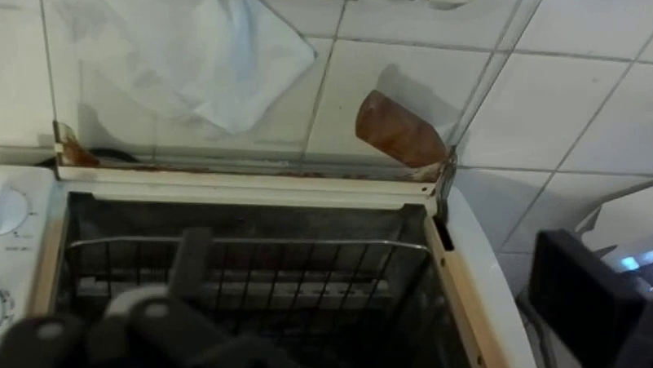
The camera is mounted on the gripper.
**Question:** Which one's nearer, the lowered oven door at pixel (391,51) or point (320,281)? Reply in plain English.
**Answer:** The lowered oven door at pixel (391,51).

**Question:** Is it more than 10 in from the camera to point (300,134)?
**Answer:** Yes.

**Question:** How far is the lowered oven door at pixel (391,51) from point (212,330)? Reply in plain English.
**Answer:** About 12.8 in.

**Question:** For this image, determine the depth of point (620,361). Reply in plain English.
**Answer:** Point (620,361) sits about 3.9 in away.

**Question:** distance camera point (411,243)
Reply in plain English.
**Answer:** Point (411,243) sits about 19.1 in away.

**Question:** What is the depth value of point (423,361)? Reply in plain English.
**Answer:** Maybe 18.2 in.

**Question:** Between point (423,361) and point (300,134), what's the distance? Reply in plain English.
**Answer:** ~7.7 in

